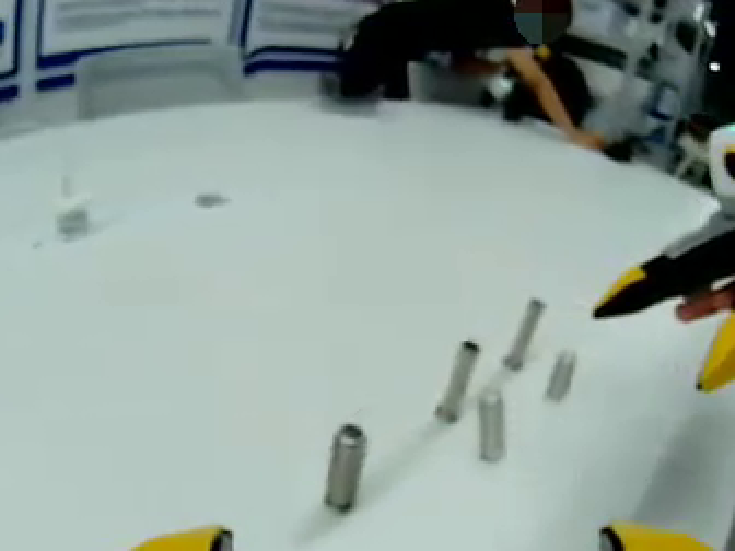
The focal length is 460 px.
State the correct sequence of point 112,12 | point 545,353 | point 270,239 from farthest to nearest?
point 112,12, point 270,239, point 545,353

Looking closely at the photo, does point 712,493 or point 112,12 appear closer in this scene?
point 712,493

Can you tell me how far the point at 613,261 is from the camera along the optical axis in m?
0.571

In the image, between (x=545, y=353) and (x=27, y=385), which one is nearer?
(x=27, y=385)

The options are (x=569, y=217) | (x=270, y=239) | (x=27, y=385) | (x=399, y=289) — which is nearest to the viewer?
(x=27, y=385)

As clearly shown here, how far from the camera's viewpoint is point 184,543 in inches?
3.29

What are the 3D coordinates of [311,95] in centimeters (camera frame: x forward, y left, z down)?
(253.0, 33.3, -104.1)

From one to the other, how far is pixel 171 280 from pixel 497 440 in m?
0.289

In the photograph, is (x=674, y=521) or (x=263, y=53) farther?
(x=263, y=53)

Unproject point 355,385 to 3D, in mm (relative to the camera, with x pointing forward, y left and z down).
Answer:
(301, 8, 73)

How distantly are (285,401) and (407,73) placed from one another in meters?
1.485

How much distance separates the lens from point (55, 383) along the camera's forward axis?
0.253 m

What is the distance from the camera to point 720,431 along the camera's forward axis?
11.58 inches

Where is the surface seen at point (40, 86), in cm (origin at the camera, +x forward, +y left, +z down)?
(150.8, 141.2, -83.7)

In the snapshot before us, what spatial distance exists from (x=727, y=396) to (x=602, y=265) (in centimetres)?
24.9

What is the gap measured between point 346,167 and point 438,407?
0.493 metres

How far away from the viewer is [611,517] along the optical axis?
0.223 m

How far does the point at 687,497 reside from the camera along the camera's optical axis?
0.772 ft

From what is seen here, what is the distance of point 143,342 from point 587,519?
0.315 m

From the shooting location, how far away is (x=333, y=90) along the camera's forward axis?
109.4 centimetres

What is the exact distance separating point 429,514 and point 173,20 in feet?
7.376

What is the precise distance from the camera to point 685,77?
2.555 meters

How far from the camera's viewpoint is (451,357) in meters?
0.342
